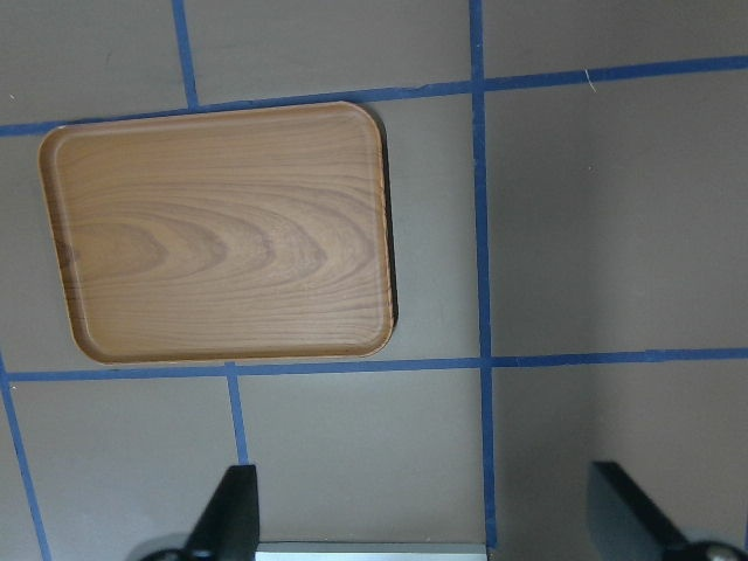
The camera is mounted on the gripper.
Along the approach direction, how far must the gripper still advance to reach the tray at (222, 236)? About 33.3 cm along the axis.
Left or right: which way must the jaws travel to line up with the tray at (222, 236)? Left!
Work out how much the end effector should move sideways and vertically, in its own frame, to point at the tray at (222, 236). Shift 15.3 cm left and 6.1 cm up.
